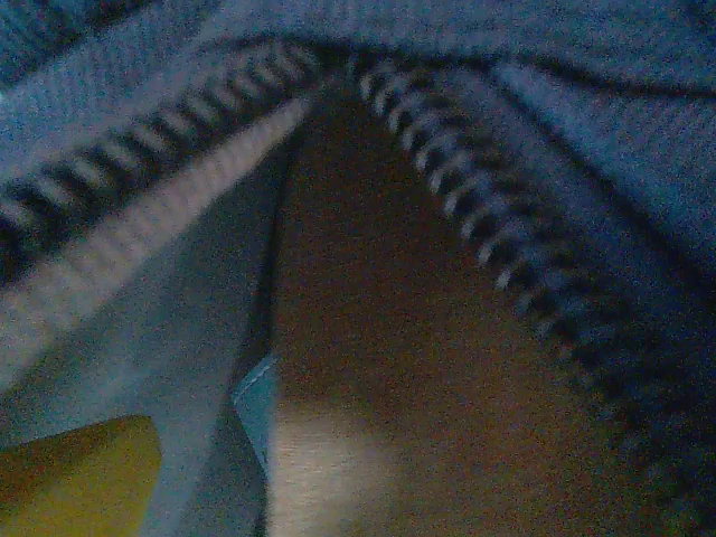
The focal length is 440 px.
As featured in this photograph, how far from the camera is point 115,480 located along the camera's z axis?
0.079 m

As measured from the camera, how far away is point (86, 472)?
71mm

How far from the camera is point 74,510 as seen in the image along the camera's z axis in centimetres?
6.8

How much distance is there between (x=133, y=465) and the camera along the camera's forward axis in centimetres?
8.4

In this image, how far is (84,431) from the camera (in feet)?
0.267

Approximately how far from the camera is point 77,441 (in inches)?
3.04

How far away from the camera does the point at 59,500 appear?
0.213 feet

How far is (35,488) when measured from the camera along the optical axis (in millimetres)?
63
